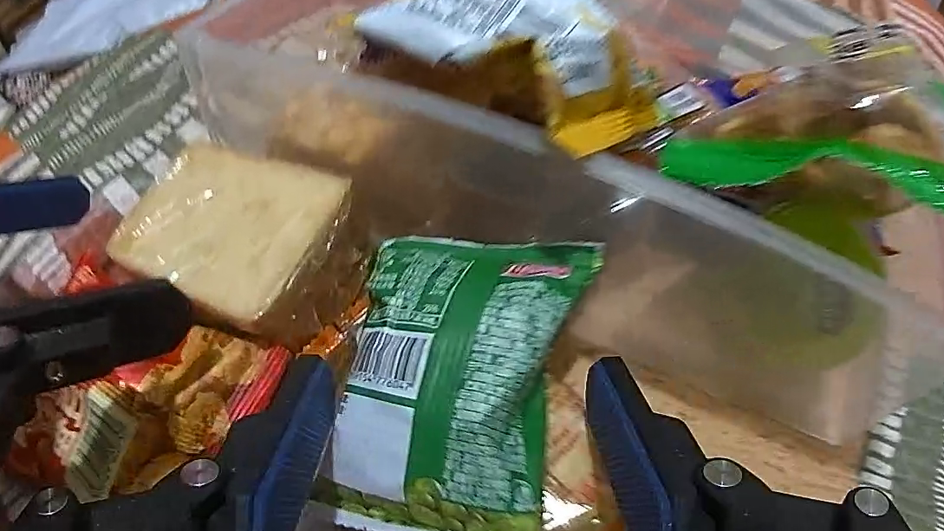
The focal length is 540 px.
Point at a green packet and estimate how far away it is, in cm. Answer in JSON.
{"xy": [435, 456], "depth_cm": 10.3}
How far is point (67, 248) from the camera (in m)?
0.194
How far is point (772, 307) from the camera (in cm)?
11.0
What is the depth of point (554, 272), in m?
0.124
